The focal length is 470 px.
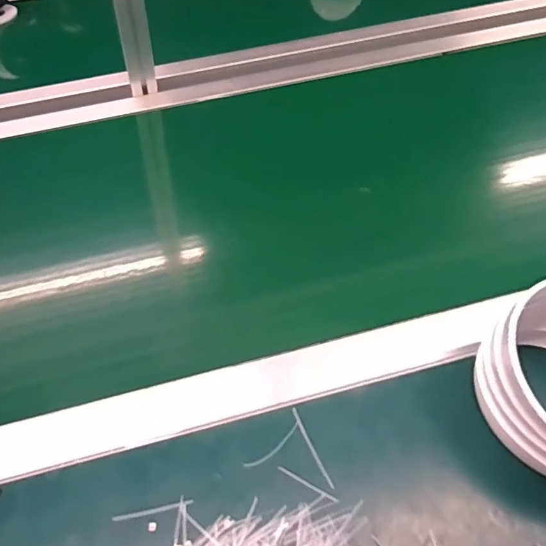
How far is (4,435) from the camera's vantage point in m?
0.379

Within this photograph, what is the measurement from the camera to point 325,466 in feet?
1.267

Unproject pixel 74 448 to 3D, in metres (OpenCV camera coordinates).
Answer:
(-0.158, 0.130, 0.373)

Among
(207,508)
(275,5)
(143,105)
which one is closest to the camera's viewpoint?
(207,508)

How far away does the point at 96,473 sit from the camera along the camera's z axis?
365 millimetres

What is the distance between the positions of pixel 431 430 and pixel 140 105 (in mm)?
555

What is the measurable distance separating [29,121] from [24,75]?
0.421 meters

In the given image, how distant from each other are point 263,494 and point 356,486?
65mm

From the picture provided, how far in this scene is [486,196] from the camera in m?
1.641

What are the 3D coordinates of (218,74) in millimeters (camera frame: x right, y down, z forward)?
(-91, -321, 699)

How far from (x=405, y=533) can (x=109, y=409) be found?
225 millimetres

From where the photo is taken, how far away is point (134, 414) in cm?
39.1

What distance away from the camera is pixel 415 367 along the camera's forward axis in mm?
432

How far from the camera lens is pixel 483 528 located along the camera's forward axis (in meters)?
0.377

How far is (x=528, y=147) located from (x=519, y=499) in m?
1.433

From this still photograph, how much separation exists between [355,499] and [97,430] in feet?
0.635

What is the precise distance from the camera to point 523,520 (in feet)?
1.254

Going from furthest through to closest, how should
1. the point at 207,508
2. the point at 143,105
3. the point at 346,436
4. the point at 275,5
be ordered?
the point at 275,5 → the point at 143,105 → the point at 346,436 → the point at 207,508

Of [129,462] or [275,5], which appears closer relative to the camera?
[129,462]

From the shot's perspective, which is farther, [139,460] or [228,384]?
[228,384]

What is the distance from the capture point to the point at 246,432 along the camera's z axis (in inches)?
15.47

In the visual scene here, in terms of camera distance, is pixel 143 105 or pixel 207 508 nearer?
pixel 207 508

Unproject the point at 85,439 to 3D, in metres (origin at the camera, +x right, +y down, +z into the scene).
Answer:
(-0.151, 0.125, 0.377)
